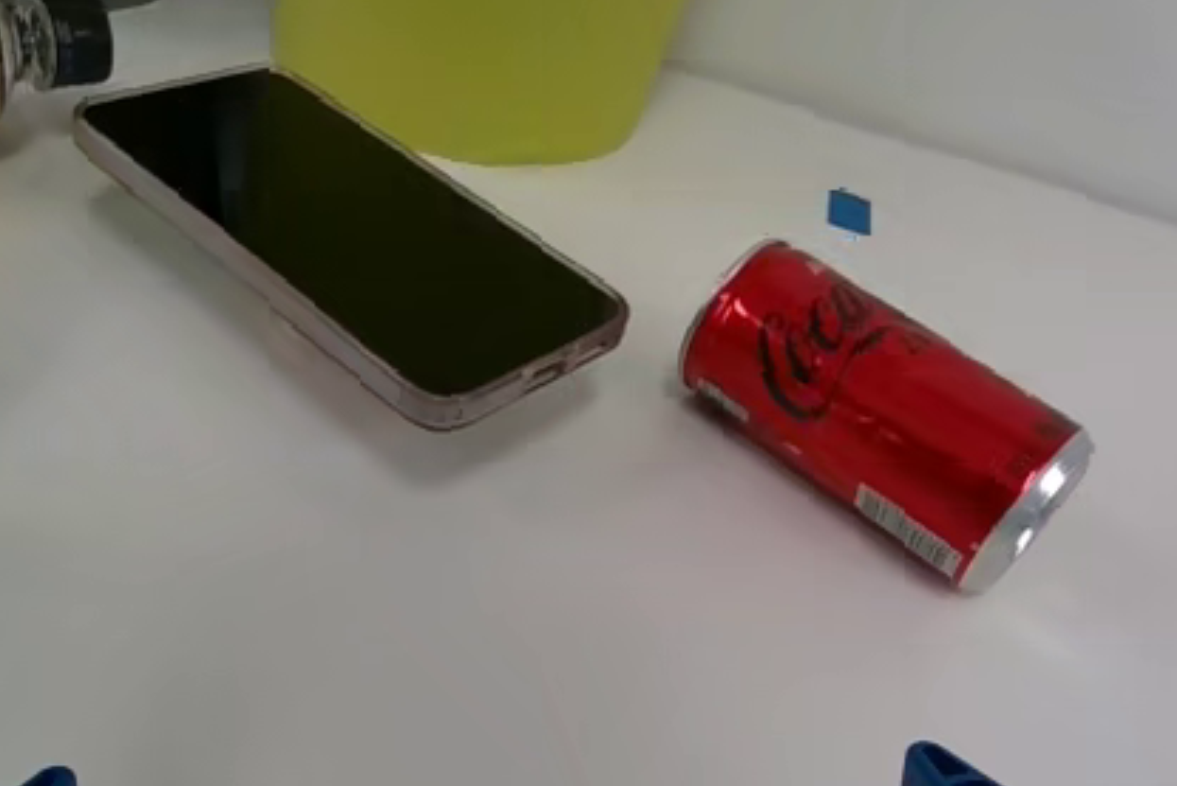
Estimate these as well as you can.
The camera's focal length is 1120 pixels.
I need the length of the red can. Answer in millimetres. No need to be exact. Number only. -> 106
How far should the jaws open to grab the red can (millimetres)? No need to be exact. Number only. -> 52
